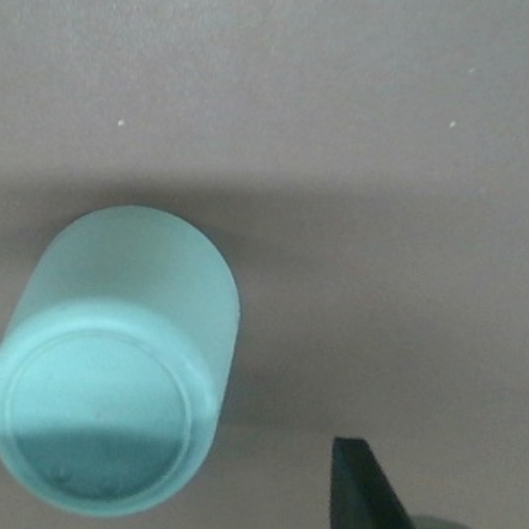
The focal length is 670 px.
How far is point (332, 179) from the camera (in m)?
0.231
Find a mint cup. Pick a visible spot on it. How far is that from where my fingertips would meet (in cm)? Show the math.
Where the fingertips would meet: pixel (142, 454), depth ~ 16.4 cm
Mint cup: pixel (107, 380), depth ~ 15.3 cm
Forward = object depth - fingertip depth = 15.3 - 16.4 = -1.1 cm
Right of the fingertips ~ -0.7 cm
Down from the fingertips ~ -2.1 cm
Total distance = sqrt(forward**2 + right**2 + down**2) = sqrt((-1.1)**2 + (-0.7)**2 + (-2.1)**2) = 2.5 cm
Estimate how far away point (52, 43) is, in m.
0.226
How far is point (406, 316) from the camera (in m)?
0.239
